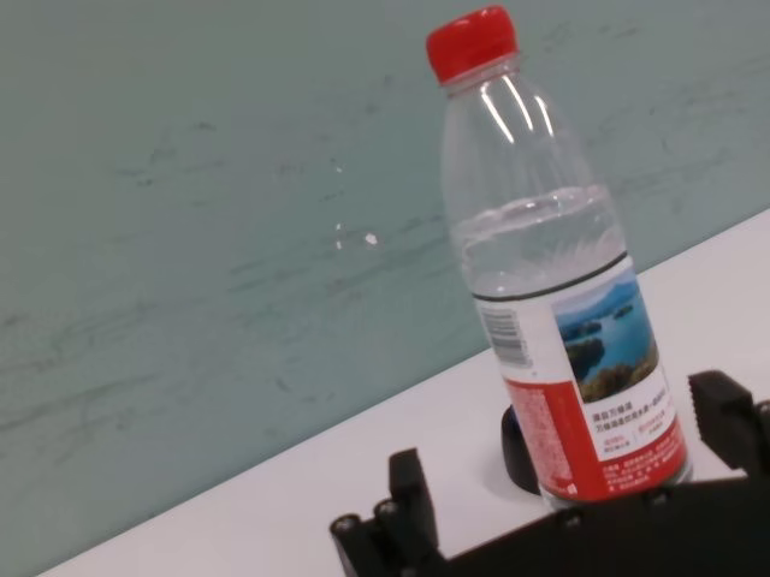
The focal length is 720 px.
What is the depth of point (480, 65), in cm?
26.3
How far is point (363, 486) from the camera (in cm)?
45.2
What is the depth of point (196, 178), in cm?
50.5
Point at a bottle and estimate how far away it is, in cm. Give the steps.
Location: (538, 241)
Endpoints: (467, 283), (621, 231)
Apparent size = sqrt((621 - 467)^2 + (283 - 231)^2) = 163 px
Actual size ≈ 6.1 cm
Distance from the camera = focal length * actual size / apparent size = 720 * 6.1 / 163 = 26.9 cm
